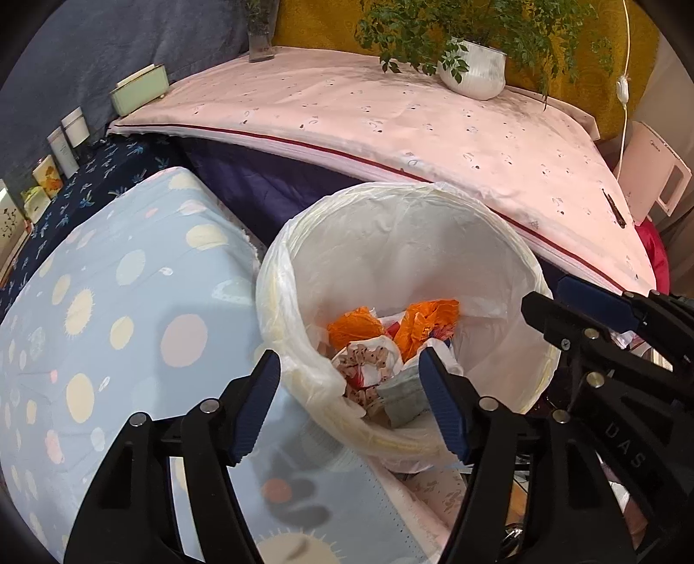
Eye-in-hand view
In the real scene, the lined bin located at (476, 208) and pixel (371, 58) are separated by 768 mm, point to point.
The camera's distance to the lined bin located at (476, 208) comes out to 244 mm.
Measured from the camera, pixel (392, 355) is 301 mm away.
